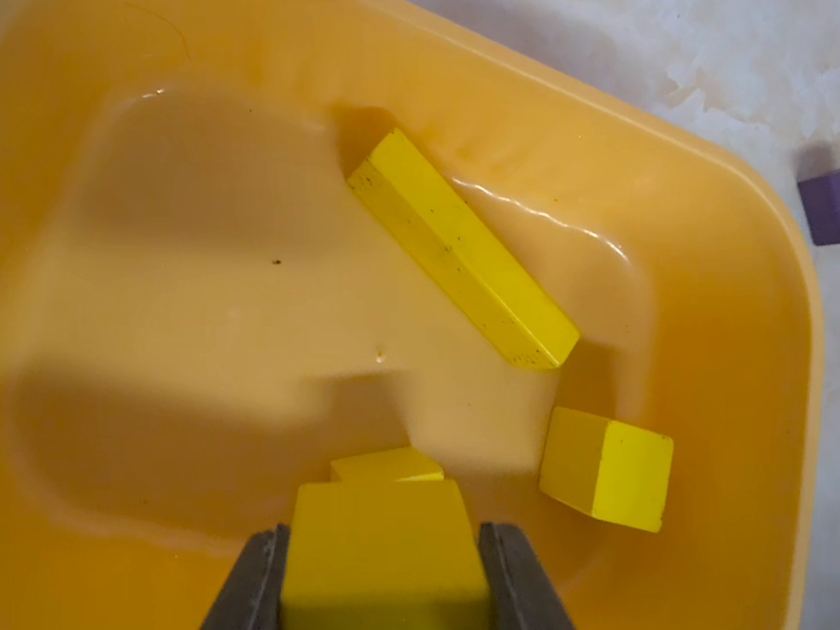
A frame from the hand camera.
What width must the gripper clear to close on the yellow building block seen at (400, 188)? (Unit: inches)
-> 1.0 inches.
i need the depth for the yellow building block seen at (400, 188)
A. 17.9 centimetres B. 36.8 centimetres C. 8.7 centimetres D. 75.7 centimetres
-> A
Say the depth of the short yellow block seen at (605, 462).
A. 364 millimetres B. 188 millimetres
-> B
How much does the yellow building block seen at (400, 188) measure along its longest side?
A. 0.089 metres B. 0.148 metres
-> A
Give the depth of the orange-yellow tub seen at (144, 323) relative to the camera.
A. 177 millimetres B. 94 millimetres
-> A
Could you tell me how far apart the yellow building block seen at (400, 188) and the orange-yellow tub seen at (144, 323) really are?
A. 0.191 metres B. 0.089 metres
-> B
